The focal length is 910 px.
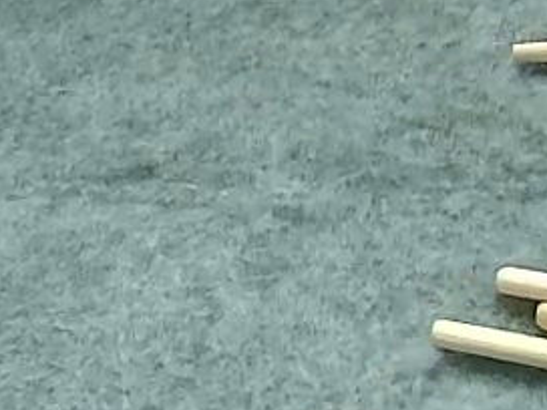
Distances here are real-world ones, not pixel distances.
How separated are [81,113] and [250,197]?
0.195 feet

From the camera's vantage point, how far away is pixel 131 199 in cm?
22.8

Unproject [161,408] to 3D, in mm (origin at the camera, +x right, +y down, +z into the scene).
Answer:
(-24, 44, 194)

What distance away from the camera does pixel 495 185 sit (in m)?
0.196

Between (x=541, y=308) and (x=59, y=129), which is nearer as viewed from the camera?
(x=541, y=308)

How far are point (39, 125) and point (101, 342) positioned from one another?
0.234 feet

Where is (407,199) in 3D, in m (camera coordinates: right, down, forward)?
(0.030, -0.001, 0.201)

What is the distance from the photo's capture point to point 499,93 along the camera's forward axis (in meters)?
0.208

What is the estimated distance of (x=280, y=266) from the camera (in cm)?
20.3

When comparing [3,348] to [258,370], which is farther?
[3,348]

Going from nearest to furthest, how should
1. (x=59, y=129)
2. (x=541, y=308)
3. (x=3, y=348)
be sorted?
1. (x=541, y=308)
2. (x=3, y=348)
3. (x=59, y=129)

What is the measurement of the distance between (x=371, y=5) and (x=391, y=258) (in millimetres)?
75

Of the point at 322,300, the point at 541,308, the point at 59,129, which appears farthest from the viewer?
the point at 59,129

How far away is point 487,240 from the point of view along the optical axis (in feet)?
0.620

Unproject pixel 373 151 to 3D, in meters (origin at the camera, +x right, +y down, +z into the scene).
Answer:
(0.023, -0.012, 0.211)

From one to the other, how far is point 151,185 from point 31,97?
52 mm

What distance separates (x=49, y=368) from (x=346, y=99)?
0.094 meters

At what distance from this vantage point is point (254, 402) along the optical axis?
0.613ft

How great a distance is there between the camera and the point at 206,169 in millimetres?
225

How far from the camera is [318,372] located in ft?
0.609

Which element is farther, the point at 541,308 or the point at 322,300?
the point at 322,300

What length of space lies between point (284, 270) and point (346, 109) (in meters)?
0.044

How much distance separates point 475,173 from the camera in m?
0.199
